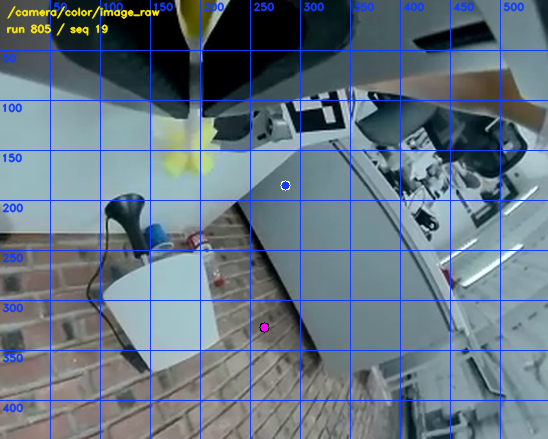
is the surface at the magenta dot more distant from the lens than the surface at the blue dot no
